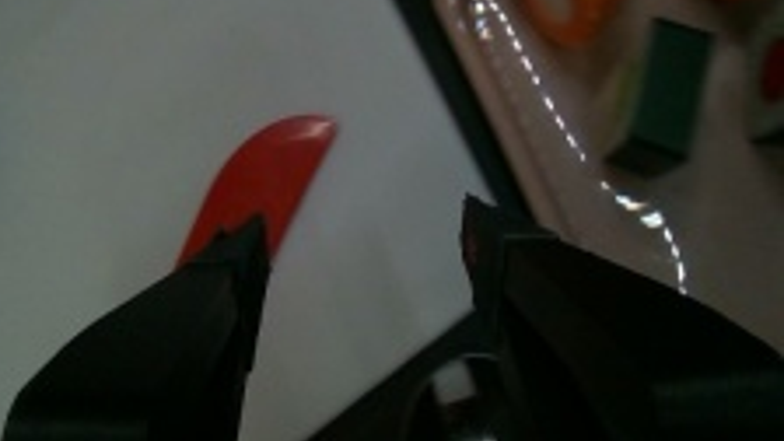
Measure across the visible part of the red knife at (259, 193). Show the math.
Physical size ≈ 4.0 cm
Edge pixels: (217, 172), (295, 211)
Apparent size = √((295 − 217)² + (211 − 172)²) = 87 px
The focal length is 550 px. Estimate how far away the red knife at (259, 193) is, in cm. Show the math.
Distance = focal length × physical size ÷ apparent size = 550 × 4.0 ÷ 87 = 25.3 cm
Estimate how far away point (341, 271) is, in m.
0.24
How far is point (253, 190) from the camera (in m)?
0.25
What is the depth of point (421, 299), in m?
0.23
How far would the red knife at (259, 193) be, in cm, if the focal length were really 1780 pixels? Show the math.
Distance = focal length × physical size ÷ apparent size = 1780 × 4.0 ÷ 87 = 81.8 cm
